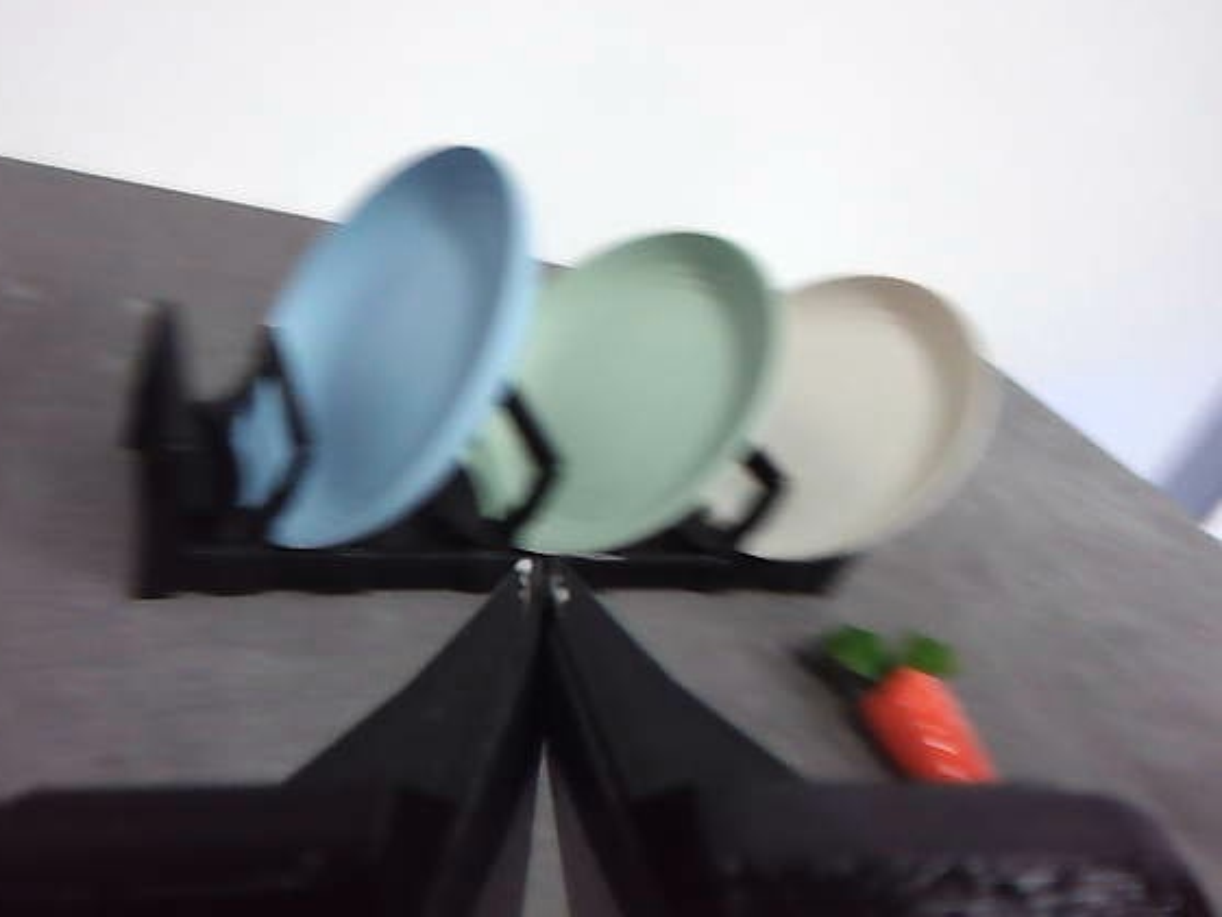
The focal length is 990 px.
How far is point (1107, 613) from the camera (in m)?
0.727
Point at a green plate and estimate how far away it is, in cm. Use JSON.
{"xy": [648, 360], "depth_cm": 54.5}
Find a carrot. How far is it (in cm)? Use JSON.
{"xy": [913, 715], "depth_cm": 49.3}
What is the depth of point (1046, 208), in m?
1.155
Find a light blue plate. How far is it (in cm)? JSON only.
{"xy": [397, 323], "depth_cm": 47.7}
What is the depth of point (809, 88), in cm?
93.8
